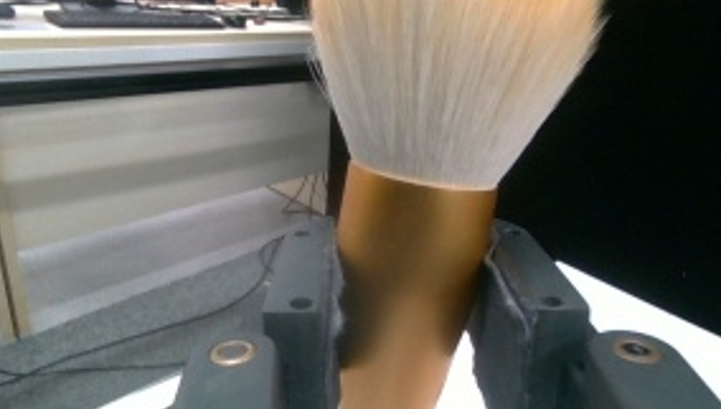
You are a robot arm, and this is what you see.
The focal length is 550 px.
Operator: Say the depth of the surface at x=168, y=105. I need it in cm. Use a full sentence.
Robot: From the lens, the surface at x=168, y=105 is about 144.1cm away.
Operator: Say the depth of the surface at x=653, y=46. I need it in cm. Use a full sentence.
Robot: From the lens, the surface at x=653, y=46 is about 88.0cm away.
Operator: Say the depth of the surface at x=105, y=237. I need it in cm. Use a full sentence.
Robot: From the lens, the surface at x=105, y=237 is about 169.0cm away.
Operator: Say the depth of the surface at x=663, y=189. I need it in cm. Use a full sentence.
Robot: From the lens, the surface at x=663, y=189 is about 90.7cm away.
